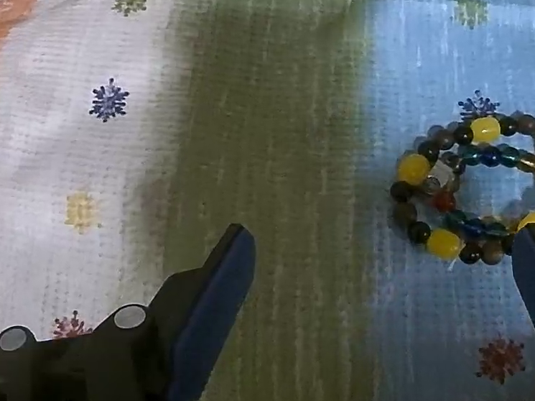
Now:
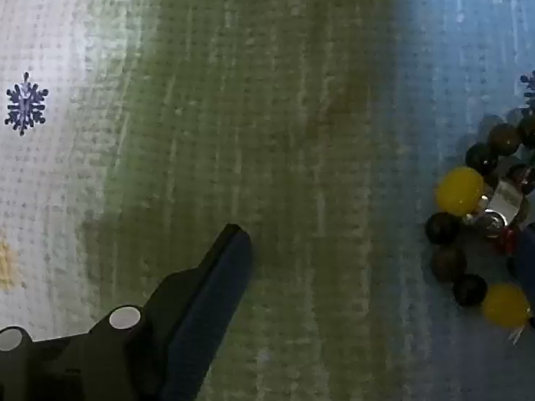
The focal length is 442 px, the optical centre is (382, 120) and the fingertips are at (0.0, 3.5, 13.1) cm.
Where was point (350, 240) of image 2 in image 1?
[342, 196]
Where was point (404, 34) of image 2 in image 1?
[381, 72]
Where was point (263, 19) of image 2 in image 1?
[289, 57]
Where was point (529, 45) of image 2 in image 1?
[465, 82]
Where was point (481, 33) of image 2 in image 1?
[432, 73]
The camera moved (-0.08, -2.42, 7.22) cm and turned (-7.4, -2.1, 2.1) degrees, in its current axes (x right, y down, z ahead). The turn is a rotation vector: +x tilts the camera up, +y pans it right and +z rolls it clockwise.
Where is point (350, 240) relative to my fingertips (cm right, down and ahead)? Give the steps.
Same point in image 1: (342, 196)
Lens distortion: small
Without the rotation = (342, 196) rotated by (7.4, 2.1, -2.1) degrees = (360, 139)
Shift in y = 139 - 240 = -101 px
Pixels from centre = 139 - 120 = 19 px
Depth = (focal length · move down - pixels from centre · move ahead) / shift = (442 · (-2.42) - 19 · 7.22) / (-101) = (-1069.64 - 137.18) / (-101) = -1206.82 / (-101) = 11.9 cm
Right of the camera = (x - centre x) · depth / focal length = (350 - 382) · 11.9 / 442 = -0.9 cm
Down from the camera = (y - centre y) · depth / focal length = (240 - 120) · 11.9 / 442 = 3.2 cm
Offset = (right, down, depth) - fingertips = (-0.9, 3.2, 11.9) - (0.0, 3.5, 13.1) = (-0.9, -0.3, -1.2) cm
Would closing now pinch that exact spot? yes
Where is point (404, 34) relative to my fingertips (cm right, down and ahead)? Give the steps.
Same point in image 1: (381, 72)
Lens distortion: small
Without the rotation = (381, 72) rotated by (7.4, 2.1, -2.1) degrees = (395, 13)
Shift in y = 13 - 34 = -21 px
Pixels from centre = 13 - 120 = -107 px
Depth = (focal length · move down - pixels from centre · move ahead) / shift = (442 · (-2.42) - (-107) · 7.22) / (-21) = (-1069.64 - (-772.54)) / (-21) = -297.1 / (-21) = 14.1 cm
Right of the camera = (x - centre x) · depth / focal length = (404 - 382) · 14.1 / 442 = 0.7 cm
Down from the camera = (y - centre y) · depth / focal length = (34 - 120) · 14.1 / 442 = -2.7 cm
Offset = (right, down, depth) - fingertips = (0.7, -2.7, 14.1) - (0.0, 3.5, 13.1) = (0.7, -6.2, 1.0) cm
Would closing now pinch that exact spot? no
